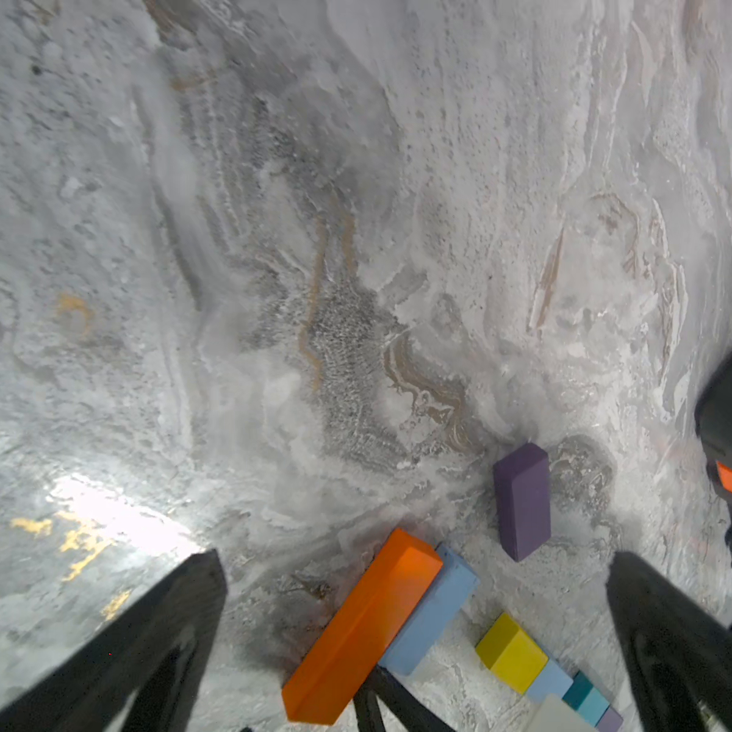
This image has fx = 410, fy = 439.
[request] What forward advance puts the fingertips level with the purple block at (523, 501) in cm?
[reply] 10.3 cm
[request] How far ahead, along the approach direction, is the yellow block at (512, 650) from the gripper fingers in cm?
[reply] 8.9 cm
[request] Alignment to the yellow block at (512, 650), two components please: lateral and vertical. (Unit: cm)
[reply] Right by 6.2 cm / down by 19.3 cm
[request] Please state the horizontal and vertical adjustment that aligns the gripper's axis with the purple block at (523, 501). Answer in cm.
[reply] Right by 6.0 cm / down by 8.5 cm
